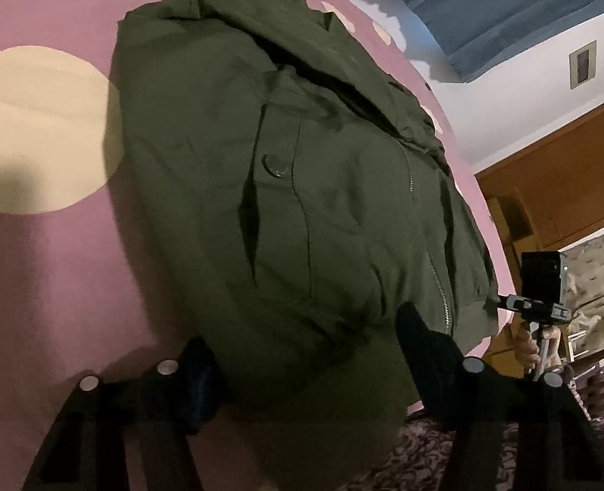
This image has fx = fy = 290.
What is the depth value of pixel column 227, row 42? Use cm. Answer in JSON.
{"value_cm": 15.8}
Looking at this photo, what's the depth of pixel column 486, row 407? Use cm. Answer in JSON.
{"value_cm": 6.0}
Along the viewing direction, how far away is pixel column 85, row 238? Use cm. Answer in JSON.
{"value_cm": 9.4}
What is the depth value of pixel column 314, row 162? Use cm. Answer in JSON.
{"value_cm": 16.5}
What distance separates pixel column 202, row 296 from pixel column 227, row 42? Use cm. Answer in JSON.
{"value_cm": 16.3}
